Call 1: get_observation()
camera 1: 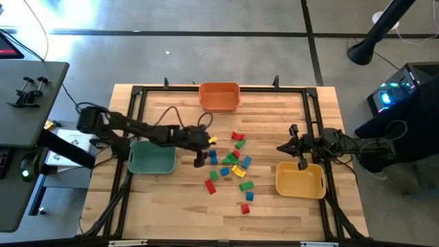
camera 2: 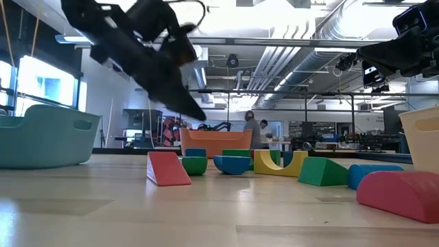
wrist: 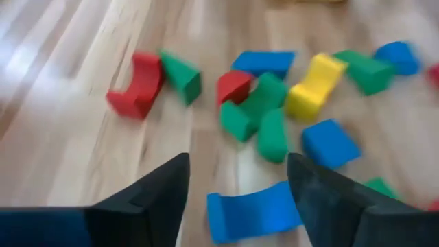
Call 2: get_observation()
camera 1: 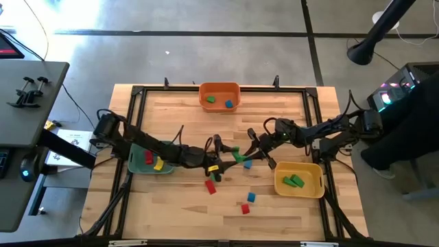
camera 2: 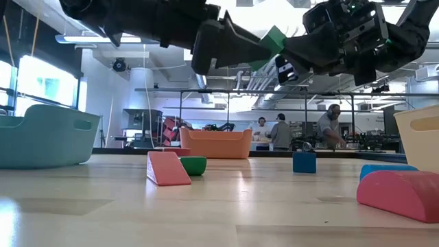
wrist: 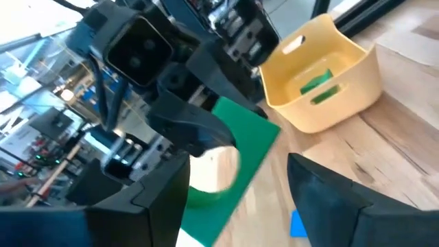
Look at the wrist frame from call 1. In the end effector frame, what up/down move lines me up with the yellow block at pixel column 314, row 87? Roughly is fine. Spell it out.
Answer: Seventeen millimetres up.
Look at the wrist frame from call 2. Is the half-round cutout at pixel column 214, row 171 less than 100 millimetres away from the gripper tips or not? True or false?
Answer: False.
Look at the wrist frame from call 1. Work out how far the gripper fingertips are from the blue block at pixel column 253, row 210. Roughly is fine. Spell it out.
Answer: Seventy-three millimetres.
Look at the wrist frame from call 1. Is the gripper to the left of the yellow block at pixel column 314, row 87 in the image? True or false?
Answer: True.
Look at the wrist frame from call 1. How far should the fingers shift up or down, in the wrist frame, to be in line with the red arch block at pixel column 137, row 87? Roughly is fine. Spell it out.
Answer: Sixteen millimetres up.
